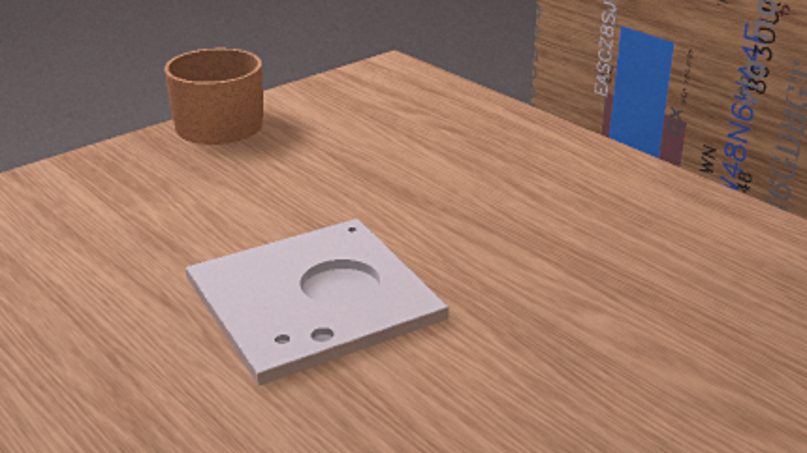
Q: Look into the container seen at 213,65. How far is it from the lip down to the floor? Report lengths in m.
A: 0.05m
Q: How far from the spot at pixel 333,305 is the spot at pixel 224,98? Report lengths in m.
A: 0.24m
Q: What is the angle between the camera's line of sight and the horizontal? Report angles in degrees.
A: 31°
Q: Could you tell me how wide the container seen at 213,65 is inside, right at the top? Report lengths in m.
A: 0.07m
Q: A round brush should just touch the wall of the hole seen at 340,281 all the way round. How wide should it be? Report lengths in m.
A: 0.05m
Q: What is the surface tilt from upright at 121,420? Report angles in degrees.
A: 90°
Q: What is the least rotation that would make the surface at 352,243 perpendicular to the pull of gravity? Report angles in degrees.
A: 0°
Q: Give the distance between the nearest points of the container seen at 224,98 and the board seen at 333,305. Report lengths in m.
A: 0.16m
